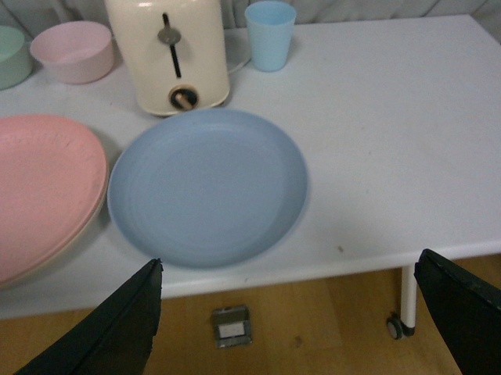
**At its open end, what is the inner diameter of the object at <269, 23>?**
6.6 centimeters

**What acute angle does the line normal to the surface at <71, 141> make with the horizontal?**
56 deg

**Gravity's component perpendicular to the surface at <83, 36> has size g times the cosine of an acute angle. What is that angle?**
64 deg

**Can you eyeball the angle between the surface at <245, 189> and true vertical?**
88 deg

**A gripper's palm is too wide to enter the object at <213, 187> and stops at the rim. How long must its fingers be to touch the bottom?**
2.4 centimeters

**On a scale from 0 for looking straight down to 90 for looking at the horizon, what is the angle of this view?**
35 deg

